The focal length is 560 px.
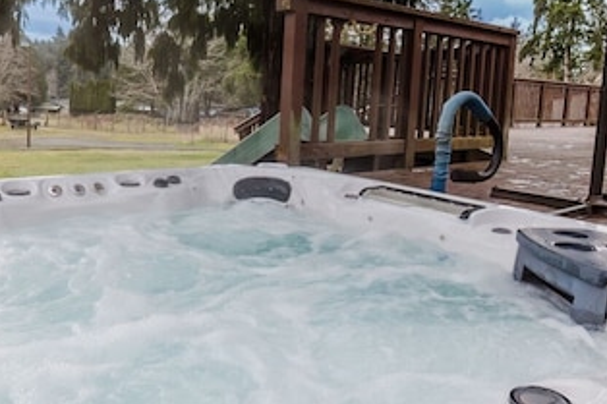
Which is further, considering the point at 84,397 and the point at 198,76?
the point at 198,76

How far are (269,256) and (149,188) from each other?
0.79 meters

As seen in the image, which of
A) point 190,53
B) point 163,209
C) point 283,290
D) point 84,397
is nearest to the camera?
point 84,397

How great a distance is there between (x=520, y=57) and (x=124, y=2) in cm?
1378

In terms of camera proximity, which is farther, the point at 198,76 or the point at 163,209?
the point at 198,76

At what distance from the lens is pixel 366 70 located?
4.67 metres

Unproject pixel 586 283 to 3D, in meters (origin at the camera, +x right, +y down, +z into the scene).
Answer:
(0.79, 0.22, 1.60)

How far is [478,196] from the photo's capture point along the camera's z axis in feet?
10.5

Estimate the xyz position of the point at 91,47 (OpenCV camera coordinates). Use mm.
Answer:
(-2083, -1531, 5388)

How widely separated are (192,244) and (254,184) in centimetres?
60

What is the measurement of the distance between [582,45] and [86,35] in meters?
14.1

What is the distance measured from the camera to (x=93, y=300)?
1793 millimetres

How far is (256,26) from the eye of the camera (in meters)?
5.08

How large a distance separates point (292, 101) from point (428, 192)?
979mm

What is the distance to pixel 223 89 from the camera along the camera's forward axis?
7.45m

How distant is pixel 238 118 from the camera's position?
7829 millimetres

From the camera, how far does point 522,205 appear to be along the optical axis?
2944 millimetres

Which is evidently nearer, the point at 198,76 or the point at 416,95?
the point at 416,95

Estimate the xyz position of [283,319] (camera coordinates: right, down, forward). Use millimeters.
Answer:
(-62, 349, 1734)

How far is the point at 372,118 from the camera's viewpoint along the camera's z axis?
363 cm

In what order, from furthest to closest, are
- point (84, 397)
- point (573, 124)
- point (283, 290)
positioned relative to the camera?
point (573, 124)
point (283, 290)
point (84, 397)

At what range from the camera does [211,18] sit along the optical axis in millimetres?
5279

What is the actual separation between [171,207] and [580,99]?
10.8 m
